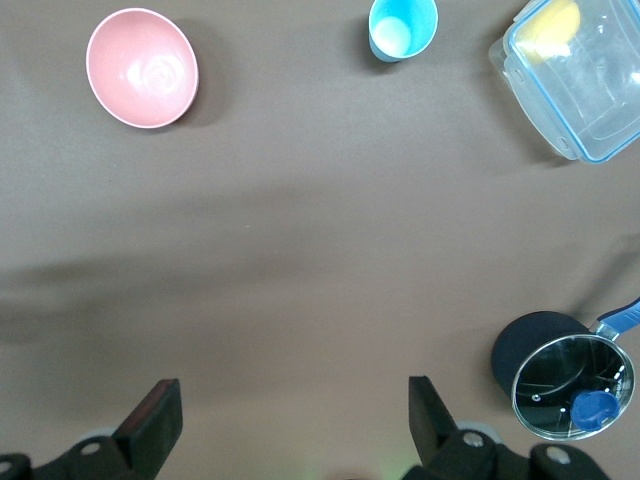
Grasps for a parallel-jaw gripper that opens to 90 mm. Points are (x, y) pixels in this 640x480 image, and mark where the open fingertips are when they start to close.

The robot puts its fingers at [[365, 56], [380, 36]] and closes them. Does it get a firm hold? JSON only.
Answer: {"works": true}

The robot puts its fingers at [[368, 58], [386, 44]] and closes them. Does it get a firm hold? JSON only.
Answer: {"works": true}

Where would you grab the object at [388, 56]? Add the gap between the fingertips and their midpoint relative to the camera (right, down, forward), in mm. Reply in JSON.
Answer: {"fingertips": [[371, 60], [385, 43]], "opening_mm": 26, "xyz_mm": [70, -237, 481]}

